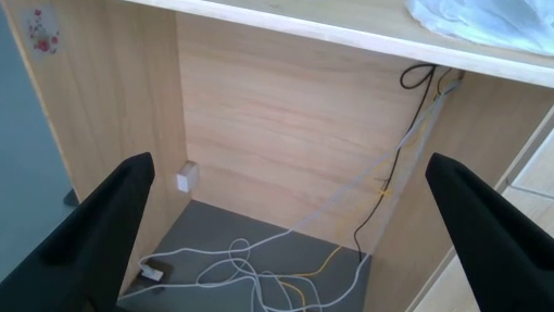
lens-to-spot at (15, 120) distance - 1.7 meters
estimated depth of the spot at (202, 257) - 1.3 meters
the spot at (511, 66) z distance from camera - 0.4 meters
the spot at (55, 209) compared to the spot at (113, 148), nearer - The spot at (113, 148)
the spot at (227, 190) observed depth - 1.4 meters
